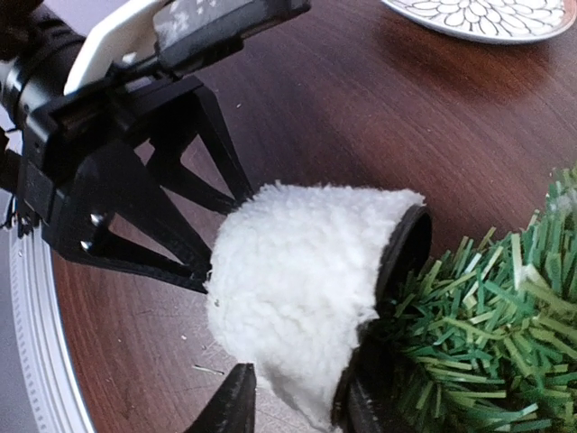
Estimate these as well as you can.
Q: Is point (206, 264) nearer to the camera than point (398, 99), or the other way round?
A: Point (206, 264).
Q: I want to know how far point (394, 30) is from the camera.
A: ~9.2 inches.
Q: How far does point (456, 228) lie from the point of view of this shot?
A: ~6.6 inches.
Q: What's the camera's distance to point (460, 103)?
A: ~7.5 inches.
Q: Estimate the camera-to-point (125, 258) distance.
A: ~4.8 inches.
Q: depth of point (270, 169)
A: ~8.8 inches.
